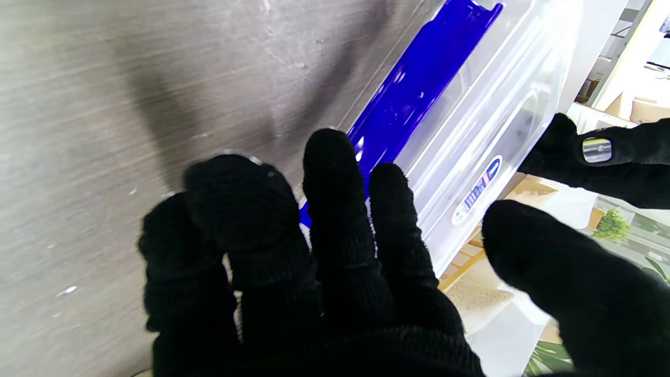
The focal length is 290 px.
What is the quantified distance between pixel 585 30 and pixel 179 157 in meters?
0.603

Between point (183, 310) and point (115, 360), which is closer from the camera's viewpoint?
point (183, 310)

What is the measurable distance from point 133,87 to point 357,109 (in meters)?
0.118

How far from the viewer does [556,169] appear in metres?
0.214

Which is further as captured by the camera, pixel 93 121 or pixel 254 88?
pixel 254 88

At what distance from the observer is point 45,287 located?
11.2 centimetres

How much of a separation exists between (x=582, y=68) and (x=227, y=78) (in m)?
0.731

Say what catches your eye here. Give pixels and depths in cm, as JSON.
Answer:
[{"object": "blue latch", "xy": [413, 99], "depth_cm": 14.0}]

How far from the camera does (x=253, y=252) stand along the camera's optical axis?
0.059m

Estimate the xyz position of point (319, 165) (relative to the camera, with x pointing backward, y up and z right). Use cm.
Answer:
(-7.9, 0.6, -0.6)

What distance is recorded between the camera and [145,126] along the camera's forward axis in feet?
0.349

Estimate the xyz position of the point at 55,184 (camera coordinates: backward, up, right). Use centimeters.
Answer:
(-9.7, 0.1, -9.8)

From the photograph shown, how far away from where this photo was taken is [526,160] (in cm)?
22.8

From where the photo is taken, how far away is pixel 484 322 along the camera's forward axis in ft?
1.598

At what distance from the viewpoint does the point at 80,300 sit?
124mm

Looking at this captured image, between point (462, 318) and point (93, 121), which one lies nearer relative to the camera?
point (93, 121)

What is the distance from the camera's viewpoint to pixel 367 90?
17.8 cm

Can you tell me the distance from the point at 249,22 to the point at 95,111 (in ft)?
0.207
